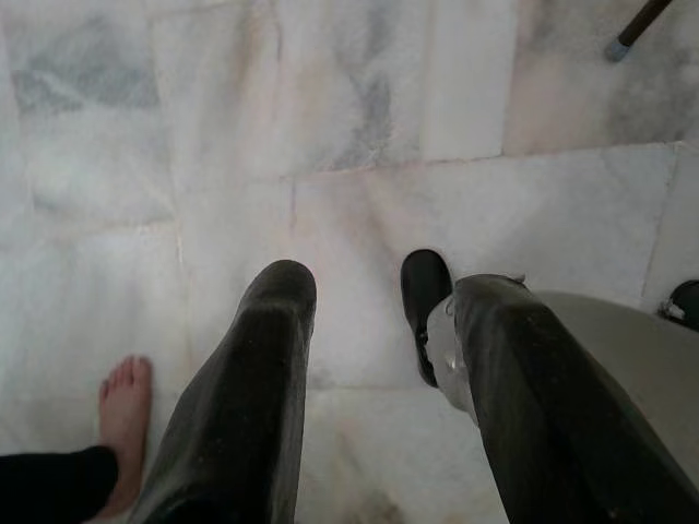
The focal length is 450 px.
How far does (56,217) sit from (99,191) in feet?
0.295

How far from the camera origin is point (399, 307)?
65.3cm

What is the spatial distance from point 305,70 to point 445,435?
0.581 metres

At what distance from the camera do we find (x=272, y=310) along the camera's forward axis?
0.241 ft

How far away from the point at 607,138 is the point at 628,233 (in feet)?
0.443

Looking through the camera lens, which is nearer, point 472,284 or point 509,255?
point 472,284

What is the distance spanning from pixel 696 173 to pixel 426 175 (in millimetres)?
365

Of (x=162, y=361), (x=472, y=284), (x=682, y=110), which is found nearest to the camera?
(x=472, y=284)

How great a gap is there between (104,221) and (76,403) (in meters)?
0.309

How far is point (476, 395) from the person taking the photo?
0.091 meters

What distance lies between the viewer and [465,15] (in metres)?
0.626

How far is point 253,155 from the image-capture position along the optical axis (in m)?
0.671

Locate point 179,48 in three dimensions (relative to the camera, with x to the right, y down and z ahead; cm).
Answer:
(-26.2, -32.3, 68.2)

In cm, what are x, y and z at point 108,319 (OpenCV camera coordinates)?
(-38.9, 10.0, 71.2)

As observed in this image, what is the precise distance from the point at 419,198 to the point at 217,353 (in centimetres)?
59.7

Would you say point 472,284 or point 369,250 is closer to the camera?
point 472,284

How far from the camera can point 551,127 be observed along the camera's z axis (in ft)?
2.021

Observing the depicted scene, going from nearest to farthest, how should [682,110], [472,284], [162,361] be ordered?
[472,284] < [682,110] < [162,361]

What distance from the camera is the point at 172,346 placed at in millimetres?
700

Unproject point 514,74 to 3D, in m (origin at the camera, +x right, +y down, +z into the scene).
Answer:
(0.233, -0.257, 0.620)

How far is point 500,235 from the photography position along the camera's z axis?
630 millimetres

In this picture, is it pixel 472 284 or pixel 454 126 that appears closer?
pixel 472 284

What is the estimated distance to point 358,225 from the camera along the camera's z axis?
65.5 centimetres
